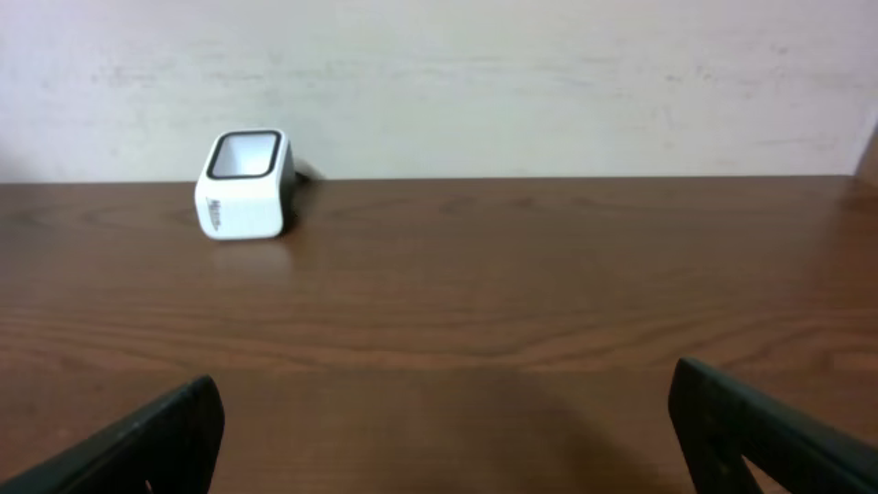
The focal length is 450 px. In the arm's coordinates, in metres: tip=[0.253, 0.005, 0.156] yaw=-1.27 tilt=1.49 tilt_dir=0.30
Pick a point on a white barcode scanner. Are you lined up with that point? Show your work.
White barcode scanner: pixel (244, 184)
Going straight down, the gripper lands: below the image
Gap right in the image ≈ -0.198 m
Gap up in the image ≈ 0.363 m
Image right, in the arm's axes = (cos(yaw), sin(yaw)) = (cos(-1.27), sin(-1.27)) = (0.296, -0.955)
Image up, in the arm's axes = (-sin(yaw), cos(yaw)) = (0.955, 0.296)
Move = gap right × image right + gap up × image up = -0.198 × (0.296, -0.955) + 0.363 × (0.955, 0.296) = (0.288, 0.297) m
Target = tip + move = (0.253, 0.005) + (0.288, 0.297) = (0.541, 0.302) m
Length of the move = √(0.288² + 0.297²) = 0.414 m
Lined up (within 0.02 m)? 0.414 ≥ 0.02, so no
